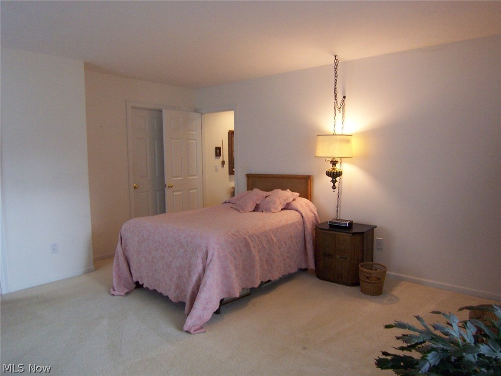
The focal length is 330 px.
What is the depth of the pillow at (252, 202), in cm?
432.4
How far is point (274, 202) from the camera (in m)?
4.05
